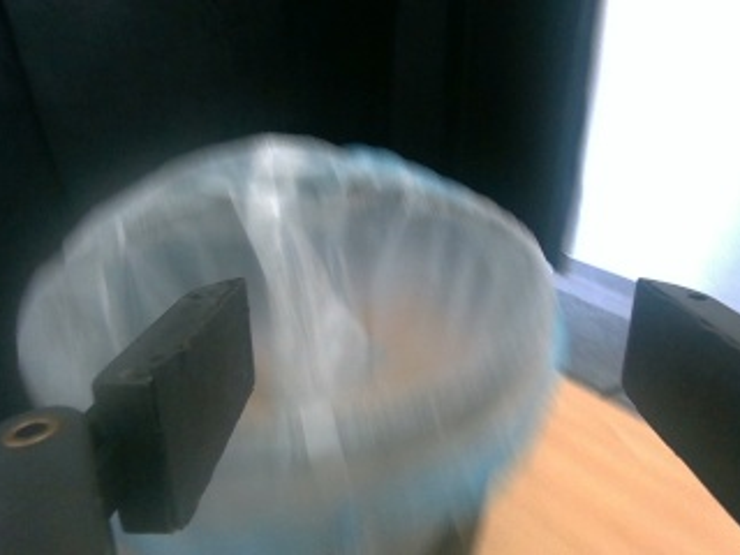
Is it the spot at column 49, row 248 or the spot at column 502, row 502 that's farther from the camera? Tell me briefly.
Farther: the spot at column 49, row 248
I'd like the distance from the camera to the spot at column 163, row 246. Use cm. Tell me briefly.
Approximately 28.7 centimeters.
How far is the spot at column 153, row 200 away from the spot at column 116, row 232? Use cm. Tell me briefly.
Around 2.9 centimeters, point to point.
